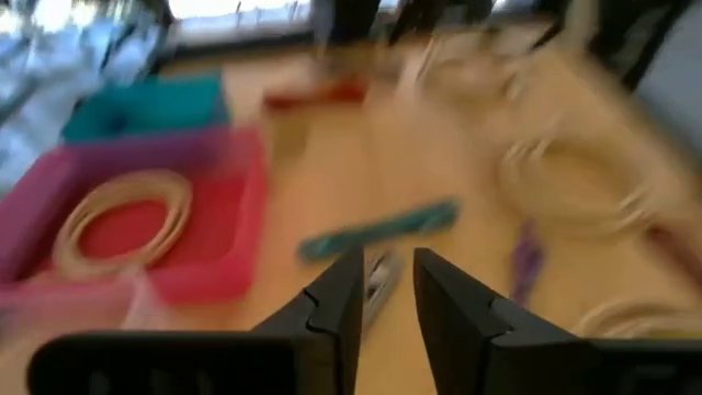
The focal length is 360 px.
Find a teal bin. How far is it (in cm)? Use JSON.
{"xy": [157, 105], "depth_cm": 51.8}
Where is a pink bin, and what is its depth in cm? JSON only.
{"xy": [203, 272], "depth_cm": 28.7}
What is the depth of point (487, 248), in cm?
34.3
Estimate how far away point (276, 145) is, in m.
0.48
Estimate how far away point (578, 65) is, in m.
0.54
